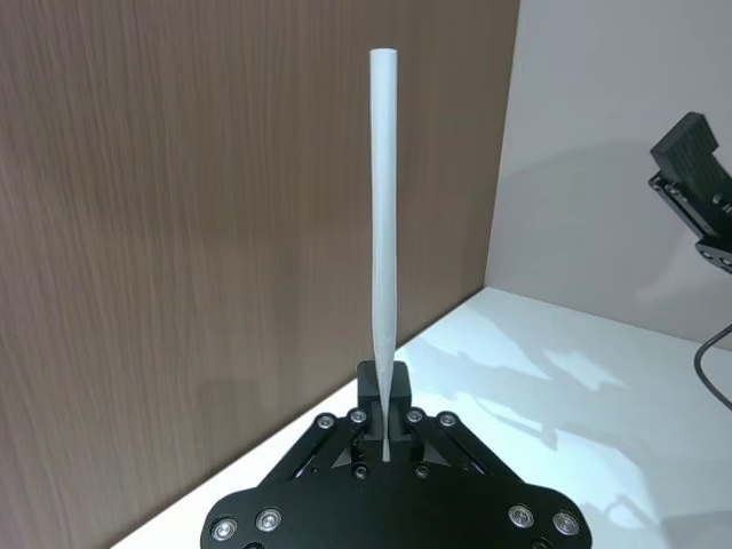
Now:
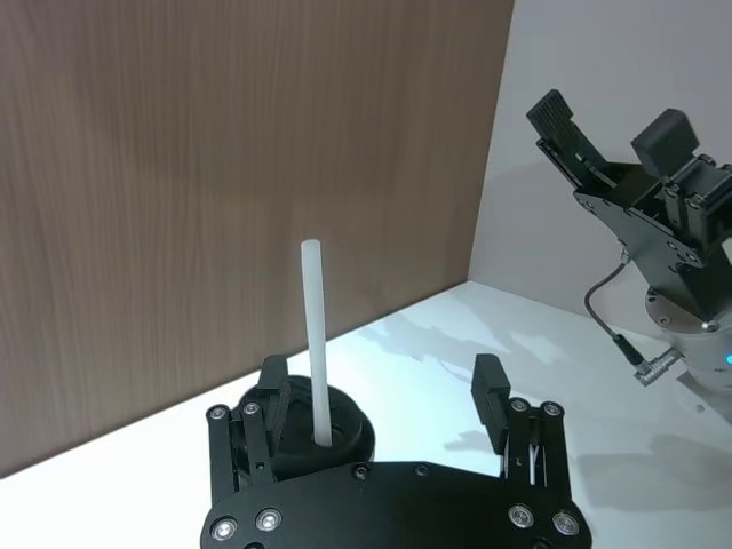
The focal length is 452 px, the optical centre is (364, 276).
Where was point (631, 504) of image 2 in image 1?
out of view
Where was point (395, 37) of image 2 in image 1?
[403, 29]
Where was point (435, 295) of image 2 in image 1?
[453, 310]
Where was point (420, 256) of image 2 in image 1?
[438, 272]
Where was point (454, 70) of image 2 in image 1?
[466, 61]
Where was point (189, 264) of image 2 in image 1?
[181, 334]
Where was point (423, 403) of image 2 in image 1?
hidden
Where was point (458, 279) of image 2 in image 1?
[475, 287]
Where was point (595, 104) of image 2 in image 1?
[624, 89]
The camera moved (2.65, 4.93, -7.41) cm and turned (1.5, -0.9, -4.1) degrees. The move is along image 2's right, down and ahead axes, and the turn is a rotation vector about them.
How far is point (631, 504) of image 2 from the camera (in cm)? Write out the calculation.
Same point in image 1: out of view, so can't triangulate
Estimated depth ≈ 37.2 cm
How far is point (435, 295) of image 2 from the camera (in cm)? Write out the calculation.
Same point in image 1: (453, 310)
Lens distortion: small
Without the rotation = (453, 310) rotated by (-1.5, 0.9, 4.1) degrees = (458, 329)
Shift in y = 329 - 295 = 34 px
Pixels from centre = 329 - 276 = 53 px
Depth = (focal length * move down - pixels from centre * move ahead) / shift = (452 * 4.93 - 53 * (-7.41)) / 34 = (2228.36 - (-392.73)) / 34 = 2621.09 / 34 = 77.1 cm
